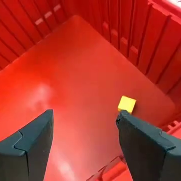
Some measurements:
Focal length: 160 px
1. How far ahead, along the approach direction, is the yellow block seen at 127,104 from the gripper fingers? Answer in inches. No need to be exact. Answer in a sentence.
Only counting the approach direction, the yellow block seen at 127,104 is forward of the fingertip plane by 6 in.
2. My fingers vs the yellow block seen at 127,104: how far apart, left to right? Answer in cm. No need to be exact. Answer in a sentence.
The left-right offset of the yellow block seen at 127,104 with respect to the end effector is 8 cm right.
